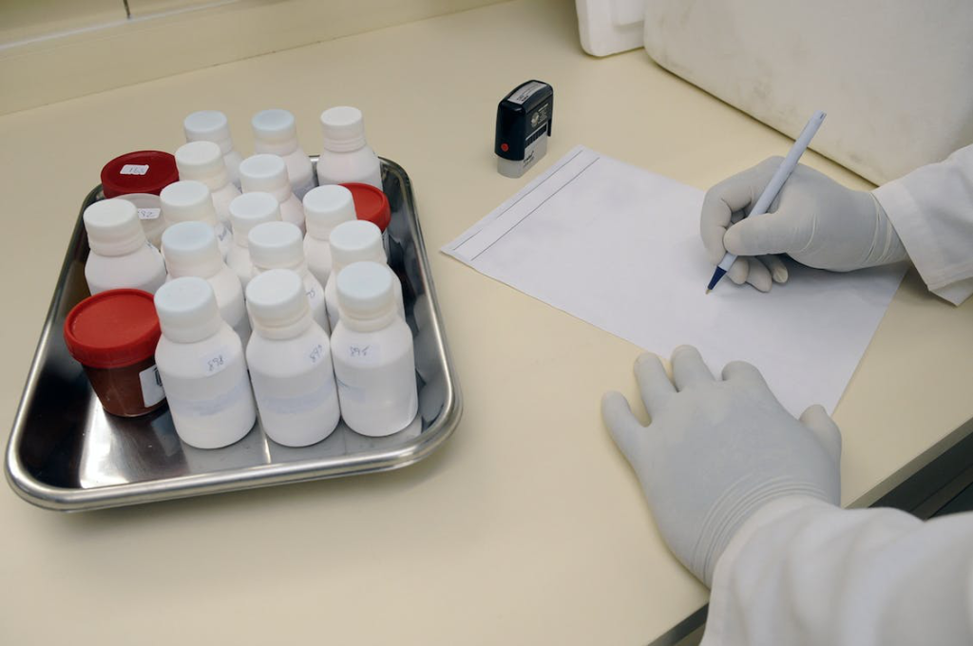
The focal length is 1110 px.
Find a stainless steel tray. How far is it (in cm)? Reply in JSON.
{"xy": [154, 449], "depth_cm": 57.3}
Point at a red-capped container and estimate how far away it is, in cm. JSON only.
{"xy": [118, 350], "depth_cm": 54.7}
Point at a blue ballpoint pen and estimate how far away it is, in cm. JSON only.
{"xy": [772, 186], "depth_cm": 66.5}
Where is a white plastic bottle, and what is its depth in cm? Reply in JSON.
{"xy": [289, 363], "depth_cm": 52.8}
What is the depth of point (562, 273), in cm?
68.4
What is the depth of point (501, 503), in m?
0.553
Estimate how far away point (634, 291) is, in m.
0.672
